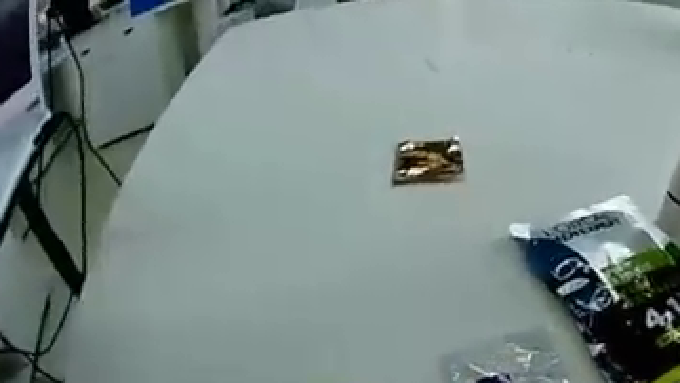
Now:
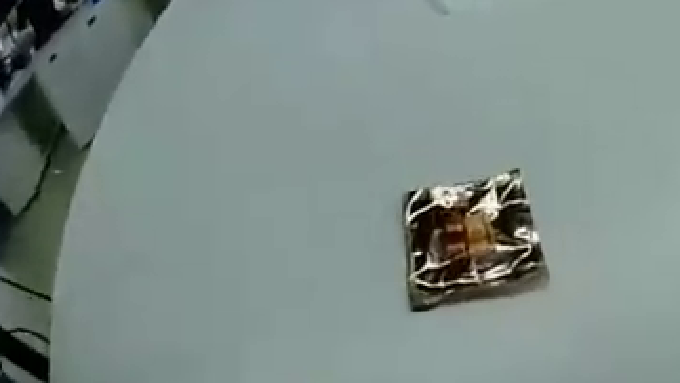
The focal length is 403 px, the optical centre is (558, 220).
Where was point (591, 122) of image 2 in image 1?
[506, 127]
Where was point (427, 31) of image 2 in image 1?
[423, 80]
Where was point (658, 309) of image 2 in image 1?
[519, 197]
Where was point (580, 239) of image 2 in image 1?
[485, 168]
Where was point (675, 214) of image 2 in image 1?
[541, 164]
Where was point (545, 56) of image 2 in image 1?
[489, 97]
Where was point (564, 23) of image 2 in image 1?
[506, 82]
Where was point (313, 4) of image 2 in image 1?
[349, 56]
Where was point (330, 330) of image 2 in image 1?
[348, 191]
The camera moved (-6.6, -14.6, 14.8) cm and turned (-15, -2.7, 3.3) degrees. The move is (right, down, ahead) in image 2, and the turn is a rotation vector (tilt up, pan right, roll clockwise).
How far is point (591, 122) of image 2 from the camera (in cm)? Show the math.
Match in image 1: (506, 127)
Lens distortion: small
Without the rotation = (506, 127) rotated by (15, 2.7, -3.3) degrees = (512, 10)
Shift in y = 10 - 122 = -112 px
Pixels from centre = 10 - 220 = -210 px
Depth = (focal length * move down - pixels from centre * move ahead) / shift = (403 * (-14.6) - (-210) * 14.8) / (-112) = (-5883.8 - (-3108)) / (-112) = -2775.8 / (-112) = 24.8 cm
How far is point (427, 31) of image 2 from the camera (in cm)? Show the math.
Match in image 1: (423, 80)
Lens distortion: too large to triangulate
Estimated depth ~ 28.9 cm
